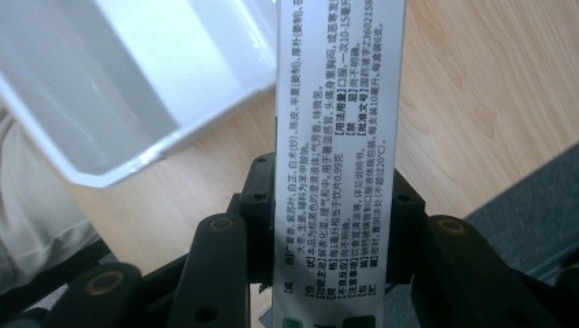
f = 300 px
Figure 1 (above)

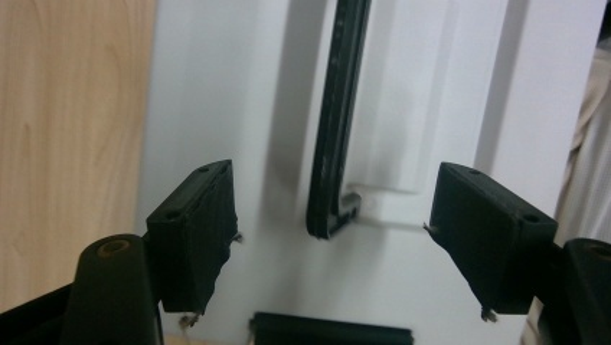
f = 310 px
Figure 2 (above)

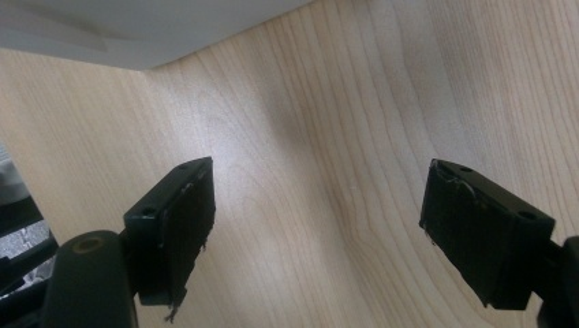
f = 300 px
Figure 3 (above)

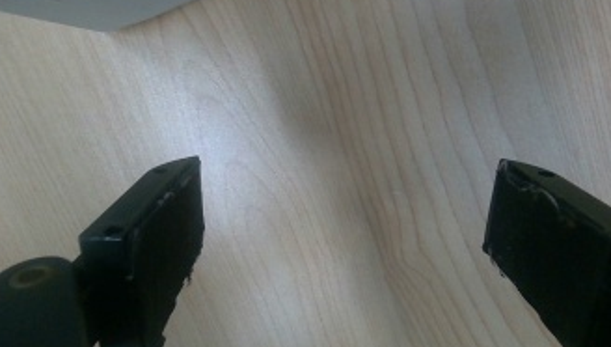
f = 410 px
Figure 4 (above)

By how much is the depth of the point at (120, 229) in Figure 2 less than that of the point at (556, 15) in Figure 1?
0.059 m.

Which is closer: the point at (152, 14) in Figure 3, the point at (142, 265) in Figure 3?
The point at (142, 265) in Figure 3.

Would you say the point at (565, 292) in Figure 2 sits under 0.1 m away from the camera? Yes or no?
Yes.

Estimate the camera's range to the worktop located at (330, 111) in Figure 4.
Approx. 0.169 m.

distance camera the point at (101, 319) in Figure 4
Approx. 0.069 m.

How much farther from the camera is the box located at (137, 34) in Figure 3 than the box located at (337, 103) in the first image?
0.040 m.

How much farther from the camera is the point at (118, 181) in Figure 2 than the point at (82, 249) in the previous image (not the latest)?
0.203 m.

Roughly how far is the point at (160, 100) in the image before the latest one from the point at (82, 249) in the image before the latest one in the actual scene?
Approx. 0.125 m.

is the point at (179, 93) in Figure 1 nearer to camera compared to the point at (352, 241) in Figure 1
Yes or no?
No.

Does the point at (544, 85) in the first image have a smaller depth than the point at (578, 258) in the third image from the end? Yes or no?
No.

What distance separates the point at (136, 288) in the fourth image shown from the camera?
Approx. 0.068 m.

